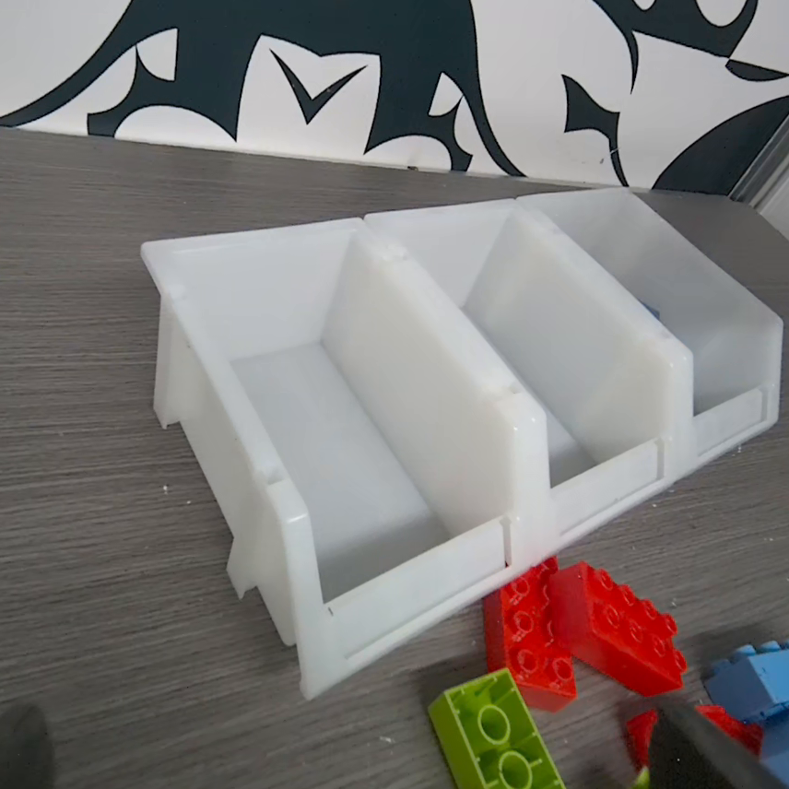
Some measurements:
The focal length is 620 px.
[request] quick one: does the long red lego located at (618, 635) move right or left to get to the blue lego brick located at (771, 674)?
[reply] right
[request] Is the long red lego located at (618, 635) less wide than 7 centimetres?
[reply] yes
